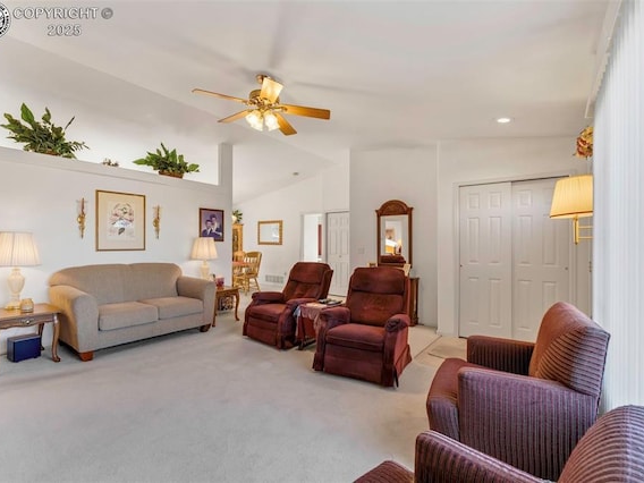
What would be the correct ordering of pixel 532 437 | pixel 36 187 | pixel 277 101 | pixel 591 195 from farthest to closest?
pixel 36 187 → pixel 277 101 → pixel 591 195 → pixel 532 437

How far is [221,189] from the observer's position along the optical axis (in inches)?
222

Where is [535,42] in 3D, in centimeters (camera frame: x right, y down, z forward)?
(137, -127, 205)

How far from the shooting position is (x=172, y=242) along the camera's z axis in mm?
5026

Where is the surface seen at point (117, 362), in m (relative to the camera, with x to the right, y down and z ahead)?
(-2.05, 1.21, 3.38)

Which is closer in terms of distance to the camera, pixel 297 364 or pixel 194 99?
pixel 297 364

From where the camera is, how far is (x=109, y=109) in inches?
168

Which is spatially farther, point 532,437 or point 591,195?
point 591,195

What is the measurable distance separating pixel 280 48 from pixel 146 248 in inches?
135

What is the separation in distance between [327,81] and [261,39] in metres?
0.74

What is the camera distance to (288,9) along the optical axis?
211 cm

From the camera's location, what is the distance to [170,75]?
11.0 feet

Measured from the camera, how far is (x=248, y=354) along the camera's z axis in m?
3.64

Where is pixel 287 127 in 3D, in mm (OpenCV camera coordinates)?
(-350, -1174, 3400)

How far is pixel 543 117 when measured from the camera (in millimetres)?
3159

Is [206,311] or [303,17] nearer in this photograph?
[303,17]

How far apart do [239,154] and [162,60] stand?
3279 millimetres

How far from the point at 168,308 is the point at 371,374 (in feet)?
8.51

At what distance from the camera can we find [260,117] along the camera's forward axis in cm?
314

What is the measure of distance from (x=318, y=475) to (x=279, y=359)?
5.80 ft

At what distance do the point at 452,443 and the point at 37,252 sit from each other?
4.34 m

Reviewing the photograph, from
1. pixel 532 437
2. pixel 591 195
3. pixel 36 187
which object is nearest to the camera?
pixel 532 437

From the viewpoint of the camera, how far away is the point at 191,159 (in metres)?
6.34
